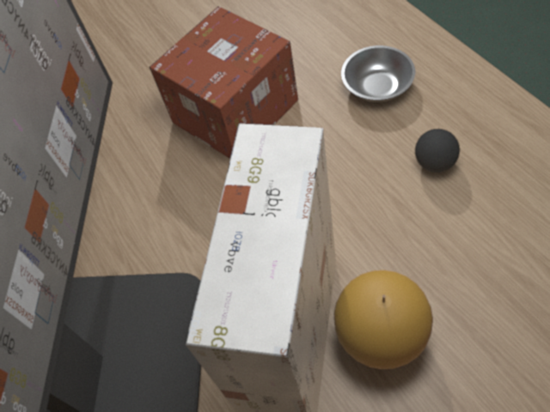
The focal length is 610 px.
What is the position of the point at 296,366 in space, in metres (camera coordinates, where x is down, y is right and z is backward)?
(0.098, 0.013, -0.375)

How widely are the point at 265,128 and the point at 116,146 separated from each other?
1.085 feet

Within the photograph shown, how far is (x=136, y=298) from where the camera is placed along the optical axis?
0.586 meters

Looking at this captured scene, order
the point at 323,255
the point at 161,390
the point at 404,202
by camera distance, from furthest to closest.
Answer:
the point at 404,202 > the point at 161,390 > the point at 323,255

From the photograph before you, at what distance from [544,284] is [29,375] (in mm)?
433

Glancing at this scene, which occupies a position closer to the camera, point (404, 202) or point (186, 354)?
point (186, 354)

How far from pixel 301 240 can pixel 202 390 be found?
0.235 meters

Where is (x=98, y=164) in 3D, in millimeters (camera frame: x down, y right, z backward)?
(-47, -199, -691)

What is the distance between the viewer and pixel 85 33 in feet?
1.759

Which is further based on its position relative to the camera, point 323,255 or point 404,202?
point 404,202

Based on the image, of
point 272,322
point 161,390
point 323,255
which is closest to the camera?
point 272,322

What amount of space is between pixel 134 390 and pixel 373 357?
0.696 ft

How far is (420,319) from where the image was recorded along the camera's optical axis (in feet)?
1.587

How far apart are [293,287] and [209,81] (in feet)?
1.035

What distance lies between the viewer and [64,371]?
0.482m

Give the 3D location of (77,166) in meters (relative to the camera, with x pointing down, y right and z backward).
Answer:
(-0.033, -0.162, -0.505)

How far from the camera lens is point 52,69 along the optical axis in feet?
1.542

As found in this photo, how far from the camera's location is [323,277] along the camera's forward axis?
488mm

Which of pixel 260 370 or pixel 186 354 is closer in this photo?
pixel 260 370

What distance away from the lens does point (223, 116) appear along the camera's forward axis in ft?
1.971

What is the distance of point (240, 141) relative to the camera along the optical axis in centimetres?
41.8

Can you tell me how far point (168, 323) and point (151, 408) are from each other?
77 mm

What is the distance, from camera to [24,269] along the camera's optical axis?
1.355 ft
